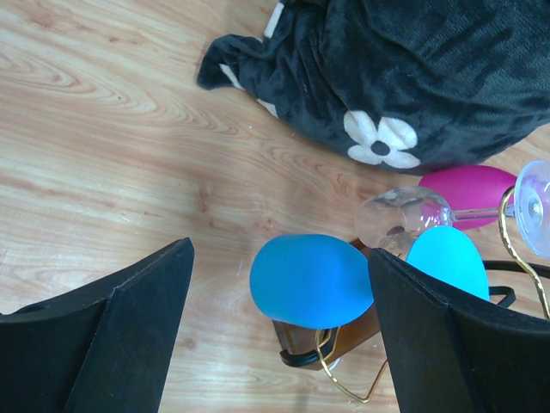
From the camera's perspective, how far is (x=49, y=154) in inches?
13.60

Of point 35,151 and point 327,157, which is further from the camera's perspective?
point 327,157

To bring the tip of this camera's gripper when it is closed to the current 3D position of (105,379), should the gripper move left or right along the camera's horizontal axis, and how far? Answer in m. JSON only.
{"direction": "left", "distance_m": 0.041}

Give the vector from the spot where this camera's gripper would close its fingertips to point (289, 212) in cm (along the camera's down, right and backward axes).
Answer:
(-1.5, 1.3, -31.1)

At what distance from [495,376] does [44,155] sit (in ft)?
1.345

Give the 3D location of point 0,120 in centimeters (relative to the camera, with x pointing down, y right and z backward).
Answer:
(-8.9, -27.9, -33.0)

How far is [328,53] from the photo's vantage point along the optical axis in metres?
0.334

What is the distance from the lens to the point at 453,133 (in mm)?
353

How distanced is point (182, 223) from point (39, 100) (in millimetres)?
195

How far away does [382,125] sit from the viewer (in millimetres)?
366

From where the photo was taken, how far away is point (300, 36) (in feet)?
1.203

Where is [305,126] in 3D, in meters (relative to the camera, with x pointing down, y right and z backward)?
(-0.101, 0.031, -0.413)

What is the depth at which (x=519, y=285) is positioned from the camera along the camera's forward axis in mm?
670

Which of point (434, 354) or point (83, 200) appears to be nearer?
point (434, 354)

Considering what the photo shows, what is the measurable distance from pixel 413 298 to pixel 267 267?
0.192 meters

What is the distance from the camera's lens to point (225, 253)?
0.416 metres

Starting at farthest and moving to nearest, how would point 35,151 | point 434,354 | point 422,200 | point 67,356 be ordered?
point 35,151 > point 422,200 > point 434,354 > point 67,356

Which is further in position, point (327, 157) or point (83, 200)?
point (327, 157)

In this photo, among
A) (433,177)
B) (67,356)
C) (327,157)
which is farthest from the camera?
(327,157)

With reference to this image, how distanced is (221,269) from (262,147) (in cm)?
16.9

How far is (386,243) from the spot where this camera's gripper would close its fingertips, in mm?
208

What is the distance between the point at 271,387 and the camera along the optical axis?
0.424 metres

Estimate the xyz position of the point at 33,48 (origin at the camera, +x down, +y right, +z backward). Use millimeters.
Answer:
(-169, -260, -348)

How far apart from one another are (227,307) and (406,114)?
0.299 m

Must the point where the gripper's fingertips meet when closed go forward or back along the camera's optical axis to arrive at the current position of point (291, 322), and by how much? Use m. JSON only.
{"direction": "forward", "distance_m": 0.121}

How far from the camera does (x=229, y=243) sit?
42.0 cm

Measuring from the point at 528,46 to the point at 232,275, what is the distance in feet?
1.191
